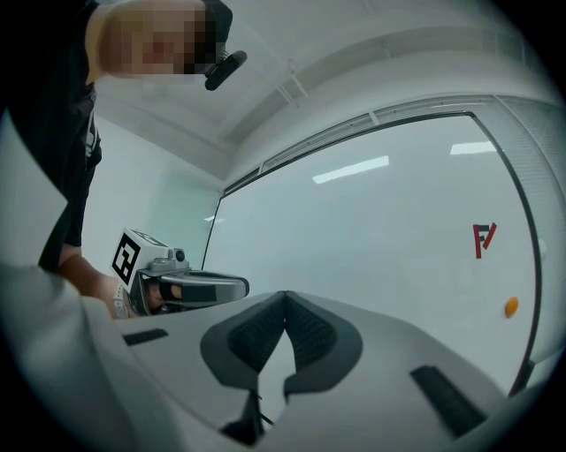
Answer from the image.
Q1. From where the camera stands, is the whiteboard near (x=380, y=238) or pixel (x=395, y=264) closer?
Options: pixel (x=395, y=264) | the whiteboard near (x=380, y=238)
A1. pixel (x=395, y=264)

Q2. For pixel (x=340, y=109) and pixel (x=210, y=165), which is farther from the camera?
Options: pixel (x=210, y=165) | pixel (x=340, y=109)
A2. pixel (x=210, y=165)

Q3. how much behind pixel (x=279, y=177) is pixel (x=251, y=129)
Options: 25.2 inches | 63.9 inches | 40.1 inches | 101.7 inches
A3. 63.9 inches

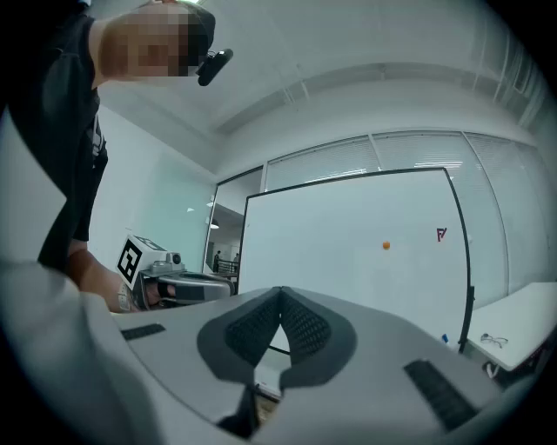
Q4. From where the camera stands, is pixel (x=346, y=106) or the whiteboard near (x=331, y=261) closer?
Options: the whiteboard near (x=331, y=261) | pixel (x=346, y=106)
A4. the whiteboard near (x=331, y=261)

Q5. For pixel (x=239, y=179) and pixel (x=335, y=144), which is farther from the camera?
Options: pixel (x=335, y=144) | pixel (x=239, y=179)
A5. pixel (x=239, y=179)

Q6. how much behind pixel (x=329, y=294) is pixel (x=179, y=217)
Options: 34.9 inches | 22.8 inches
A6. 34.9 inches

